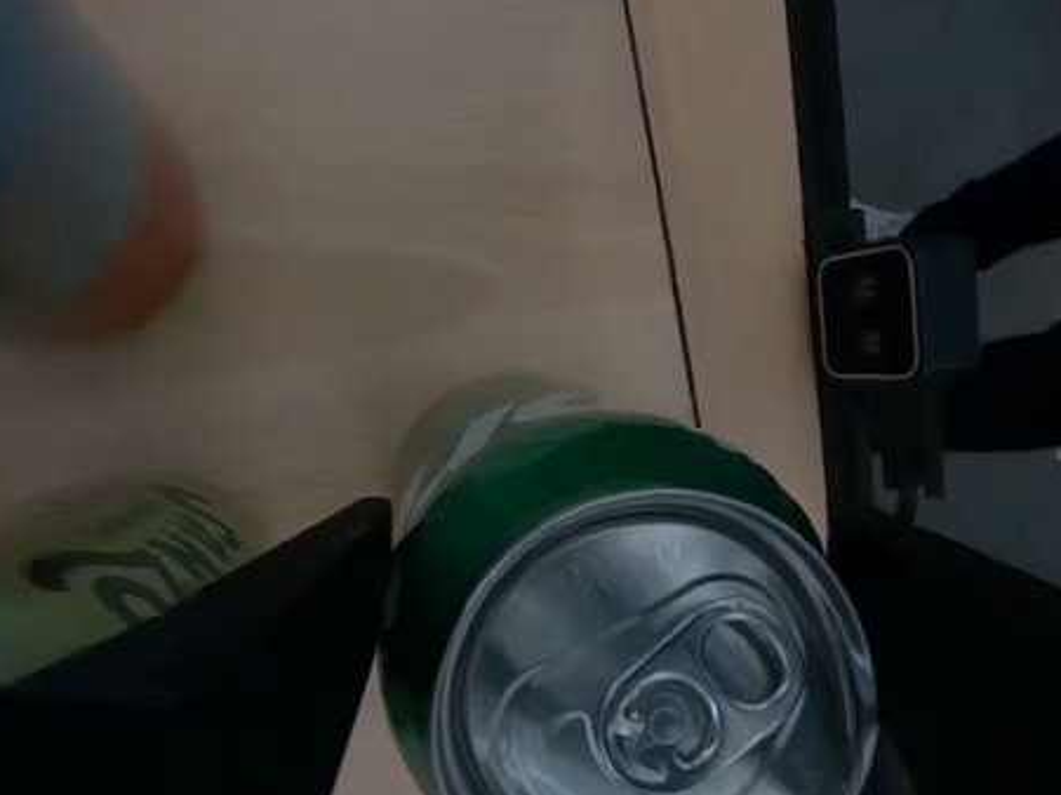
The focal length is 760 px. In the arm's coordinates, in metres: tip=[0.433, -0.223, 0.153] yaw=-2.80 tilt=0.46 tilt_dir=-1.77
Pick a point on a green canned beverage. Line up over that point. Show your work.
Green canned beverage: pixel (626, 659)
Going straight down, the gripper lands at: (616, 539)
Error right in the image ≈ -0.005 m
Error up in the image ≈ -0.012 m
Image right, in the arm's axes = (cos(yaw), sin(yaw)) = (cos(-2.80), sin(-2.80)) = (-0.942, -0.335)
Image up, in the arm's axes = (-sin(yaw), cos(yaw)) = (0.335, -0.942)
Move = error right * image right + error up * image up = -0.005 * (-0.942, -0.335) + (-0.012) * (0.335, -0.942) = (0.001, 0.013) m
Goal = tip + move = (0.433, -0.223) + (0.001, 0.013) = (0.434, -0.210) m
Distance to move = sqrt(0.001^2 + 0.013^2) = 0.013 m
Lined up before the move (within 0.02 m)? 0.013 < 0.02, so yes
